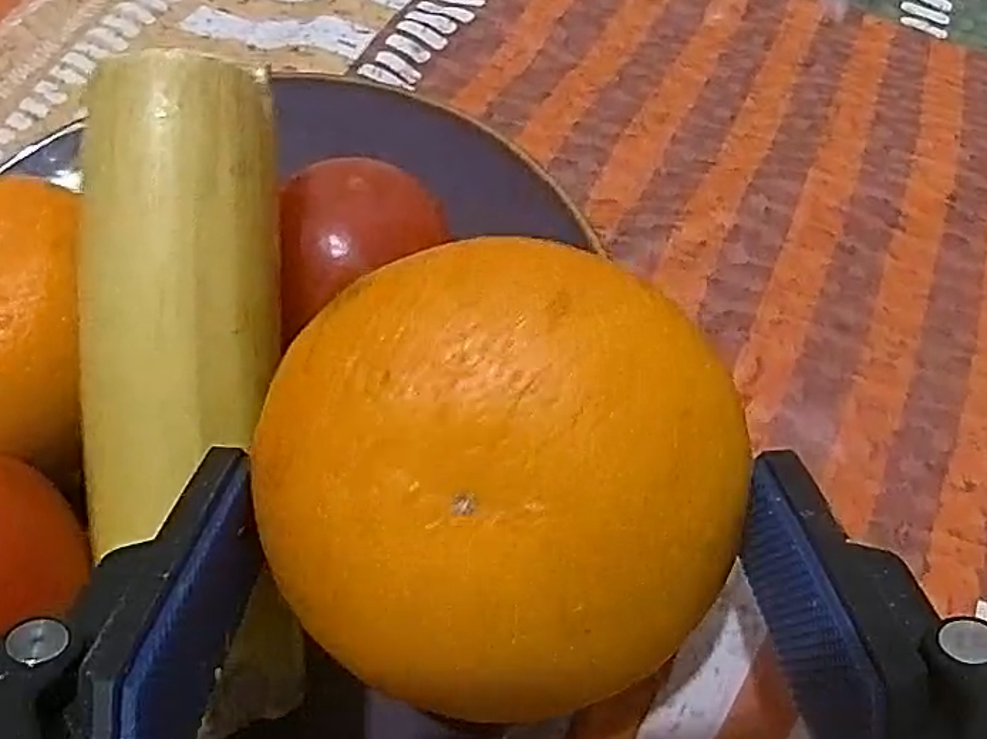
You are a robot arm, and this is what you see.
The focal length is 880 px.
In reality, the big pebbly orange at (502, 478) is 6 cm wide.
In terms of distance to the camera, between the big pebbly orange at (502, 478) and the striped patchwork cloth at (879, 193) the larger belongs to the striped patchwork cloth.
